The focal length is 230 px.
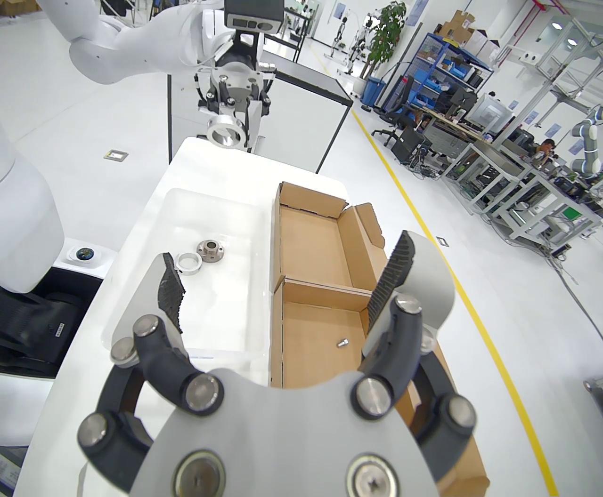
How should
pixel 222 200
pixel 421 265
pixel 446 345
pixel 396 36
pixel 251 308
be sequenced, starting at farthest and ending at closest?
pixel 396 36, pixel 446 345, pixel 222 200, pixel 251 308, pixel 421 265

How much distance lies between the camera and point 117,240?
4.058 feet

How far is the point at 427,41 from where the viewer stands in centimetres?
394.1

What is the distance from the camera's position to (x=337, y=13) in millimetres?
4996

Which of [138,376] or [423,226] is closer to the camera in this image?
[138,376]

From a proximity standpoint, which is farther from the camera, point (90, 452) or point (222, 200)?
point (222, 200)

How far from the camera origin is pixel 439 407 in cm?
6.2

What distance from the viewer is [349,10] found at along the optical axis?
4.774 metres

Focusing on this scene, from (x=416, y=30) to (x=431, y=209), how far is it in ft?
12.539

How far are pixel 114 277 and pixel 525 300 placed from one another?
3297 millimetres

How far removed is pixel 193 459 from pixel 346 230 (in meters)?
0.643

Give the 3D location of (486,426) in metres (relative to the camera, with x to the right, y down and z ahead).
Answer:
(1.126, 1.068, 1.164)

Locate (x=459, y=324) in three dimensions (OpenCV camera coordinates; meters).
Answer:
(1.272, 0.644, 1.636)

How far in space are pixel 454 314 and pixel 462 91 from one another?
3.580 m

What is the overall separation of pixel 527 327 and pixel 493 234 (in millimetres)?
1549

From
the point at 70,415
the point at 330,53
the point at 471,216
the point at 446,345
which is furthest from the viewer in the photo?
the point at 330,53

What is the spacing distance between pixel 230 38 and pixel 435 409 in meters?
0.451

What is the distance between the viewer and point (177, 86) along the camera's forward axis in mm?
882

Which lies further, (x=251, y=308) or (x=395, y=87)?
(x=395, y=87)

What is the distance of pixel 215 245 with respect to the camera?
470 millimetres

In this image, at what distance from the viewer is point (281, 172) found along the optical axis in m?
0.781

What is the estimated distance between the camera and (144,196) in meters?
1.503

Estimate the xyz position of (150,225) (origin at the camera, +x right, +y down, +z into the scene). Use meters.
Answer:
(-0.292, -0.030, 0.471)
